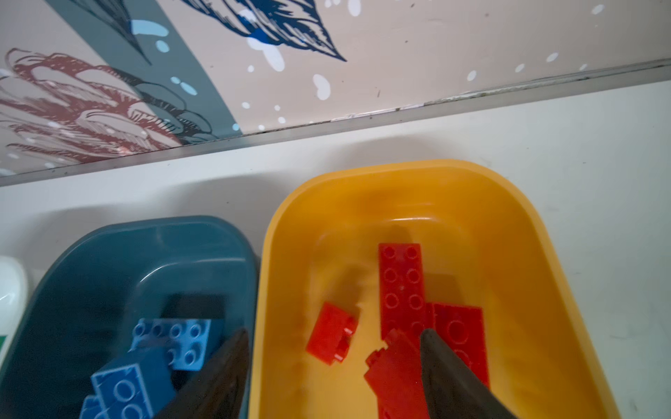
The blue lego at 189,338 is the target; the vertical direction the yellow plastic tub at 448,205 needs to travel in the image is down.
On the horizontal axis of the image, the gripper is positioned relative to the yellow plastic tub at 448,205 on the left.
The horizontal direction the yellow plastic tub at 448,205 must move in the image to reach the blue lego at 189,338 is left.
